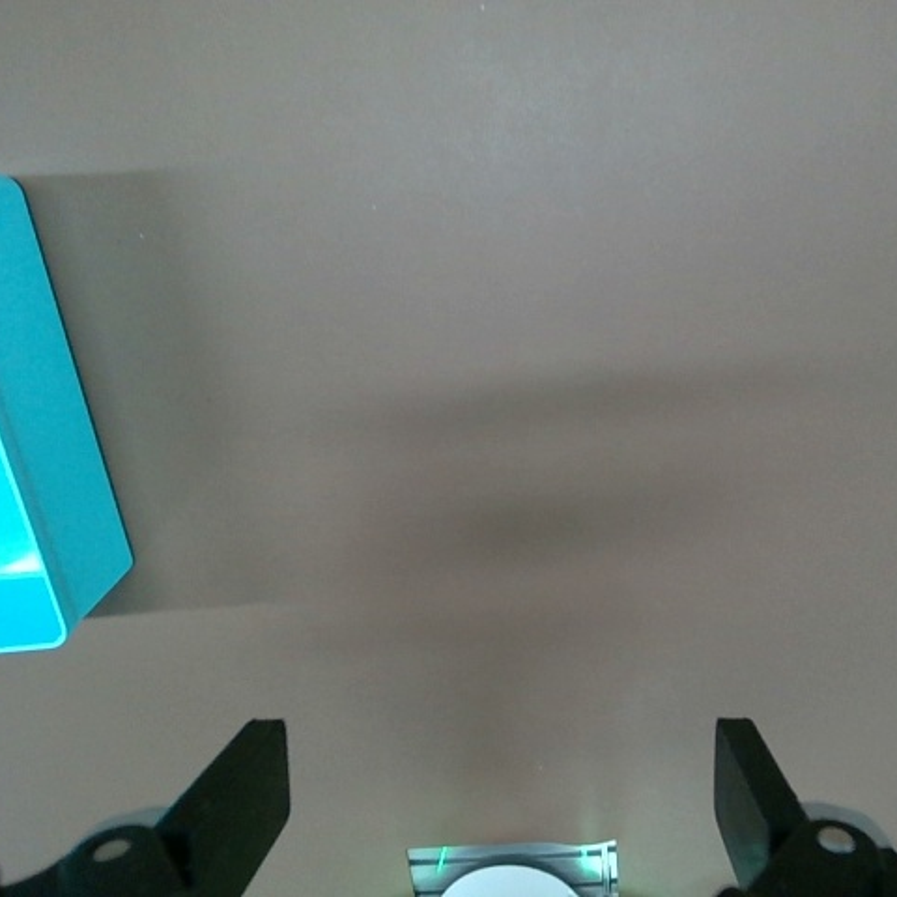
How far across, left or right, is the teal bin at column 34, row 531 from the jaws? I need to move sideways to line up with the teal bin, and the move is 32.3 centimetres left.
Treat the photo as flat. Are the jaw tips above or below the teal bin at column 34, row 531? The jaw tips appear below the teal bin at column 34, row 531 in the photo.
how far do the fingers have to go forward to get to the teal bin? The remaining forward travel before the fingers are even with the teal bin is 29.9 centimetres.
